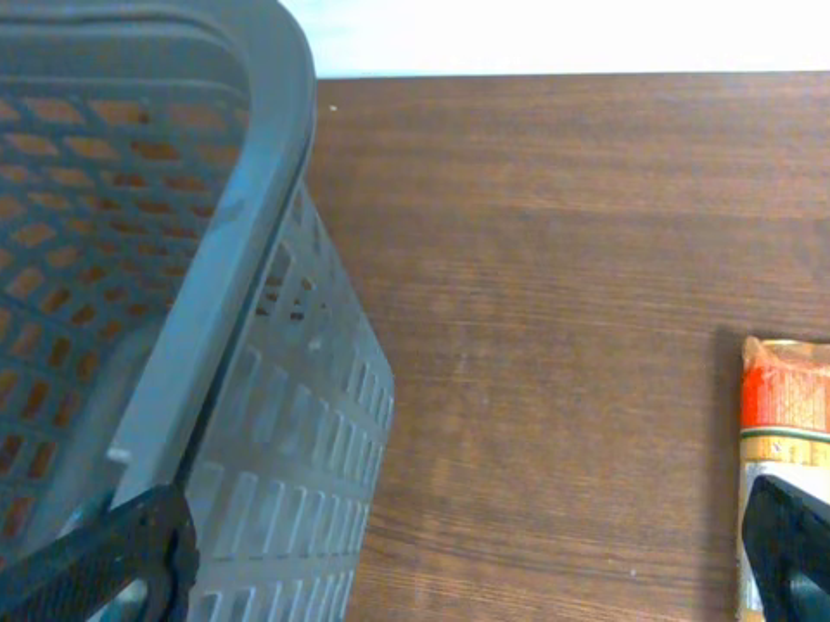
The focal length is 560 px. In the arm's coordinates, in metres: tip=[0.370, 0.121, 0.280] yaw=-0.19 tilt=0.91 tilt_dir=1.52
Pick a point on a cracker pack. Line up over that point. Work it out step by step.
Cracker pack: at (822, 444)
Spot straight below the gripper: (548, 559)
Offset right in the picture ≈ 0.163 m
Offset up in the picture ≈ 0.061 m
Picture right, in the arm's axes = (cos(yaw), sin(yaw)) = (cos(-0.19), sin(-0.19)) = (0.982, -0.189)
Picture up, in the arm's axes = (-sin(yaw), cos(yaw)) = (0.189, 0.982)
Move = offset right × picture right + offset up × picture up = 0.163 × (0.982, -0.189) + 0.061 × (0.189, 0.982) = (0.172, 0.029) m
New position = tip + move = (0.370, 0.121) + (0.172, 0.029) = (0.542, 0.150) m
Length of the move = √(0.172² + 0.029²) = 0.174 m
Already lined up (within 0.02 m)? 0.174 ≥ 0.02, so no
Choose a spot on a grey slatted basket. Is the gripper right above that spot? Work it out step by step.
Grey slatted basket: at (127, 260)
Spot straight below the gripper: (548, 559)
Offset right in the picture ≈ -0.268 m
Offset up in the picture ≈ 0.179 m
Picture right, in the arm's axes = (cos(yaw), sin(yaw)) = (cos(-0.19), sin(-0.19)) = (0.982, -0.189)
Picture up, in the arm's axes = (-sin(yaw), cos(yaw)) = (0.189, 0.982)
Move = offset right × picture right + offset up × picture up = -0.268 × (0.982, -0.189) + 0.179 × (0.189, 0.982) = (-0.229, 0.226) m
New position = tip + move = (0.370, 0.121) + (-0.229, 0.226) = (0.141, 0.347) m
Length of the move = √((-0.229)² + 0.226²) = 0.322 m
Lined up (within 0.02 m)? 0.322 ≥ 0.02, so no
